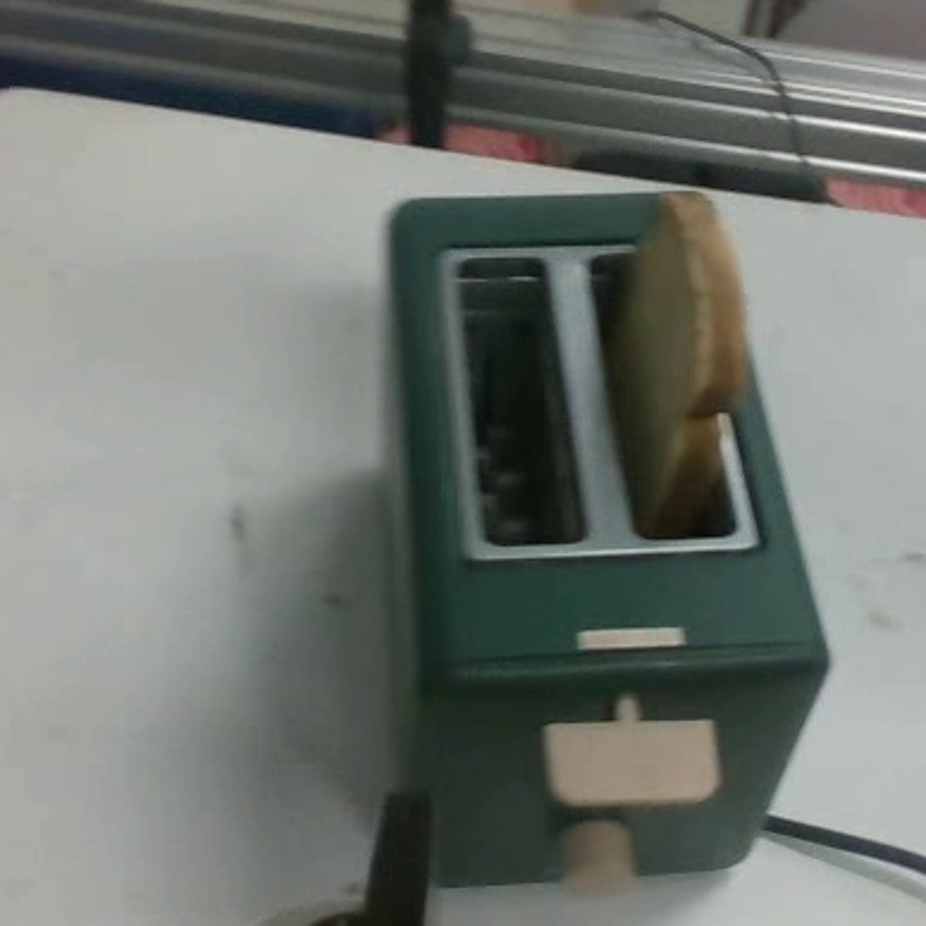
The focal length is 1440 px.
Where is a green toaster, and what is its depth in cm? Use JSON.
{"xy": [602, 600], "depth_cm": 44.3}
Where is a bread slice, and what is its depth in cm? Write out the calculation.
Location: (671, 323)
Edges: (677, 192), (677, 535)
Apparent span = 535 - 192 = 343 px
Physical span ≈ 11.0 cm
Depth = focal length * physical span / apparent span = 1440 * 11.0 / 343 = 46.2 cm
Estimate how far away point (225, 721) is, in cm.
58.5
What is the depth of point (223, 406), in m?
0.679
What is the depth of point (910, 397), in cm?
71.2
